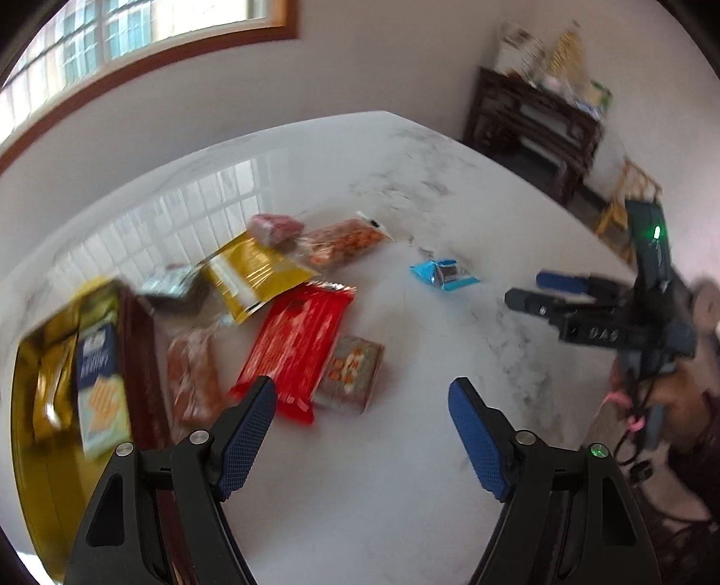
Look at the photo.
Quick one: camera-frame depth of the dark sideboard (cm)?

175.1

